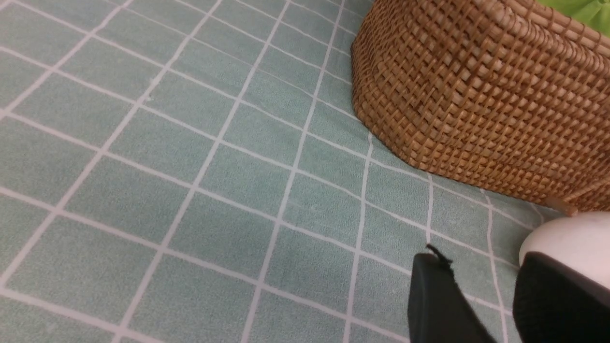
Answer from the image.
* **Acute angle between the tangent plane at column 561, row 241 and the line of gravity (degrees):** 46°
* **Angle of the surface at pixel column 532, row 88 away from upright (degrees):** 2°
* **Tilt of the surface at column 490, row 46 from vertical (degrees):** 1°
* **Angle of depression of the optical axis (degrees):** 44°
